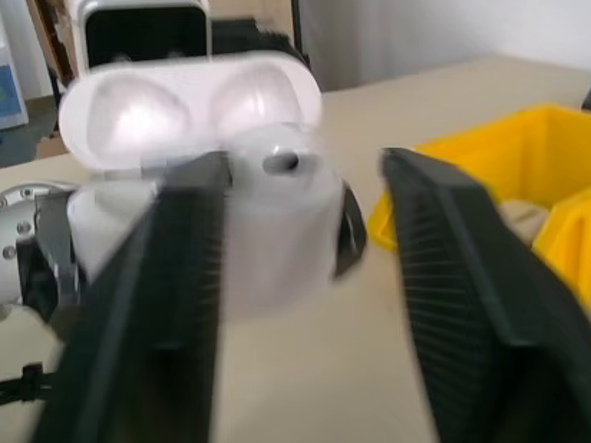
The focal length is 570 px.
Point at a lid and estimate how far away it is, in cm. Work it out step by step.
Location: (135, 115)
Opposite edges: (60, 126), (318, 89)
Size in pixels = sqrt((318 - 60)**2 + (126 - 89)**2) = 261 px
Real size ~ 6.6 cm
Depth = focal length * real size / size in pixels = 570 * 6.6 / 261 = 14.4 cm
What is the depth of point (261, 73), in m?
0.150
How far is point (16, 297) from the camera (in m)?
0.253
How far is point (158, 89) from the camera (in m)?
0.145
